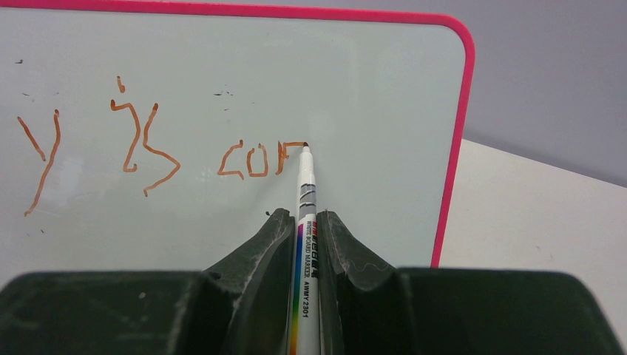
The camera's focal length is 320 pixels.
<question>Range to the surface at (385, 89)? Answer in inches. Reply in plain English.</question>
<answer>The surface at (385, 89) sits 7.7 in from the camera.</answer>
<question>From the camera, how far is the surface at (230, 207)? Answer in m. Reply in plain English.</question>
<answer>Relative to the camera, the surface at (230, 207) sits at a depth of 0.213 m.</answer>
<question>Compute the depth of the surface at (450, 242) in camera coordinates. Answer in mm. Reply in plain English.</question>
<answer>The range from the camera to the surface at (450, 242) is 397 mm.</answer>
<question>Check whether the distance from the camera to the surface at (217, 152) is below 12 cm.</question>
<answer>no</answer>
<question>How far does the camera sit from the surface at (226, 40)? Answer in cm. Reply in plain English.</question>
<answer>From the viewpoint of this photo, the surface at (226, 40) is 17.7 cm away.</answer>
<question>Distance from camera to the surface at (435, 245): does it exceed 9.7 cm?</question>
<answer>yes</answer>
